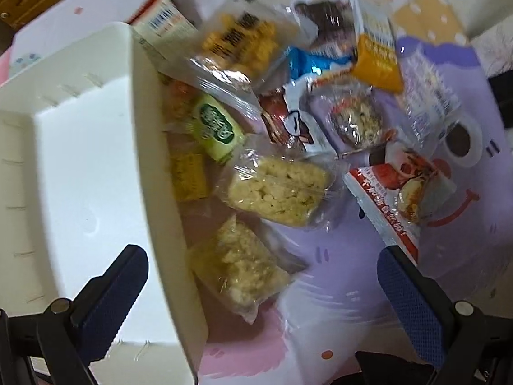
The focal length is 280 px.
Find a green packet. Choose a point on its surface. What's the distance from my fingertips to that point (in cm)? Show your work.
Where the fingertips would meet: pixel (259, 241), depth ≈ 13.1 cm
Green packet: pixel (214, 129), depth ≈ 26.0 cm
Forward = object depth - fingertip depth = 26.0 - 13.1 = 12.9 cm
Right of the fingertips ≈ -4.2 cm
Down from the fingertips ≈ -7.2 cm
Total distance = sqrt(forward^2 + right^2 + down^2) = sqrt(12.9^2 + (-4.2)^2 + (-7.2)^2) = 15.4 cm
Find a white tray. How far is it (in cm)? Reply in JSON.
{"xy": [71, 176], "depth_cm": 28.2}
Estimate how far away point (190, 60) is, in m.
0.246
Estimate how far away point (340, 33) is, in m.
0.257
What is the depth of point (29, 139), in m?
0.288
